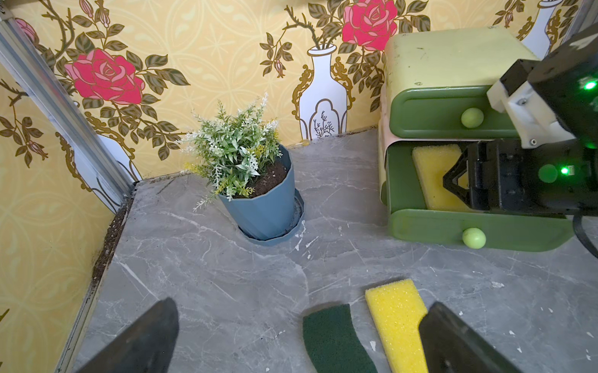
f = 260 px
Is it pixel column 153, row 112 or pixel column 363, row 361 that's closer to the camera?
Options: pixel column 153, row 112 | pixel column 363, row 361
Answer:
pixel column 363, row 361
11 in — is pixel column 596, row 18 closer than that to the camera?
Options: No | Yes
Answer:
No
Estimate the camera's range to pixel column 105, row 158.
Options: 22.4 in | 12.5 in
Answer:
22.4 in
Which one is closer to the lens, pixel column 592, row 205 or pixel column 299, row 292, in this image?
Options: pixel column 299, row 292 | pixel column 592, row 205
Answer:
pixel column 592, row 205
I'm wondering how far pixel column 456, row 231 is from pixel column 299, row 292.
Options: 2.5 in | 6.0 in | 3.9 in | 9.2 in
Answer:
9.2 in
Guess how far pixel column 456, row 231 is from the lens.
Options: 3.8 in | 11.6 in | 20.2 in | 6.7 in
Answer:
11.6 in
